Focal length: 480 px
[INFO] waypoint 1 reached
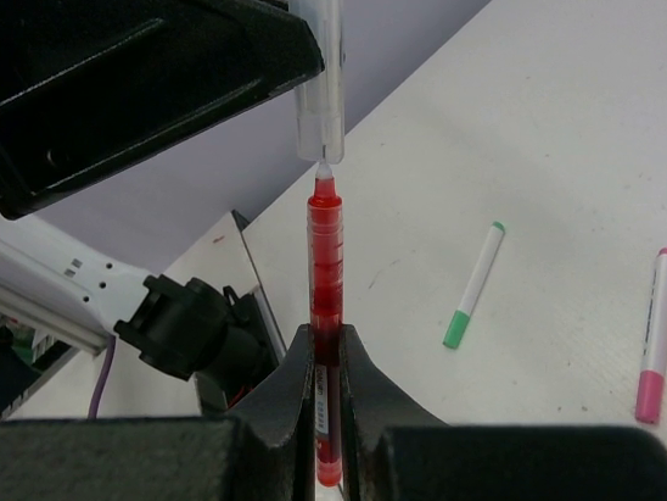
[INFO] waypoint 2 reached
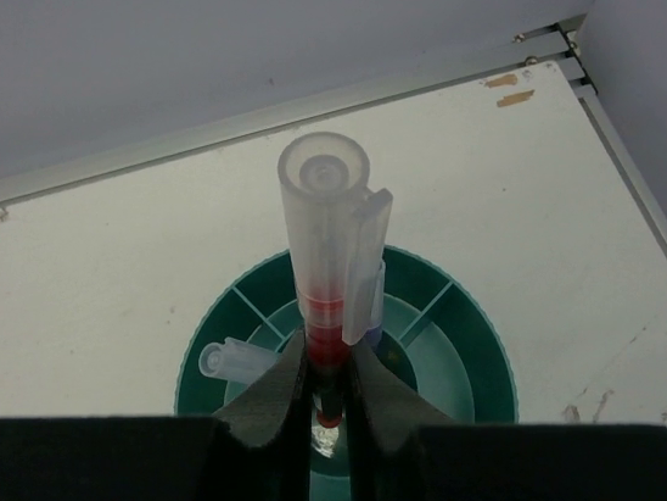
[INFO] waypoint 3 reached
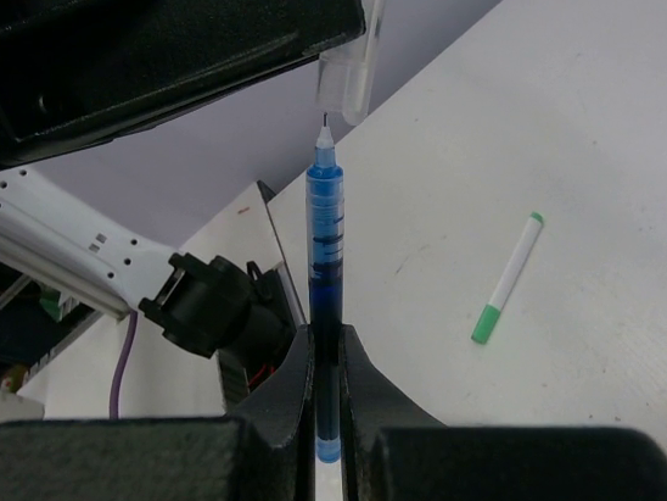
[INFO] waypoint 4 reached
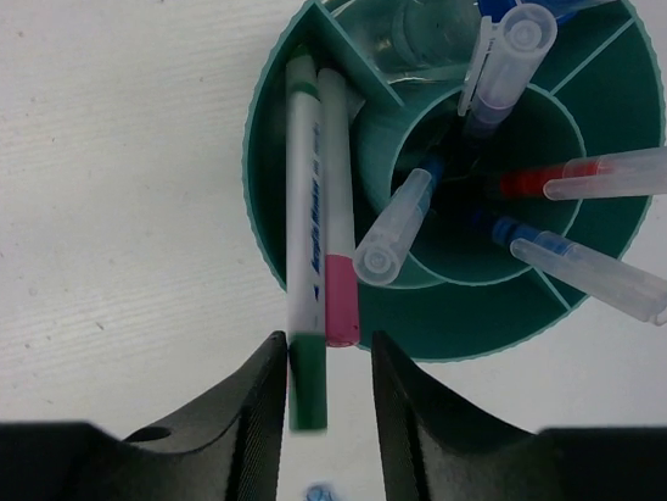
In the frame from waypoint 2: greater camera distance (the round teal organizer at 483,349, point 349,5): point 349,5
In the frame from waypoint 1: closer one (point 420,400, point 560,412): point 560,412
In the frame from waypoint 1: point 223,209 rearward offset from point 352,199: 5.7 inches
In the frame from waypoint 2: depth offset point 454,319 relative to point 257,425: 5.8 inches
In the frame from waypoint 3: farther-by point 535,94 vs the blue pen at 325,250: 14.6 inches
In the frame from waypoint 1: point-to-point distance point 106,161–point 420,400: 12.9 inches
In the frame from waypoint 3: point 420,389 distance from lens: 15.4 inches
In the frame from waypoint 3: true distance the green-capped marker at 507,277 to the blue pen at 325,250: 12.2 inches
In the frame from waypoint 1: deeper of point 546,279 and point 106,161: point 546,279
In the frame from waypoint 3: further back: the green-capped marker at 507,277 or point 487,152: point 487,152
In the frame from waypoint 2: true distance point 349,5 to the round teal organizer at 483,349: 10.1 inches
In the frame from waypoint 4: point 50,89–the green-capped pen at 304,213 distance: 6.7 inches
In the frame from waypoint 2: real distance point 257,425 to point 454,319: 6.4 inches
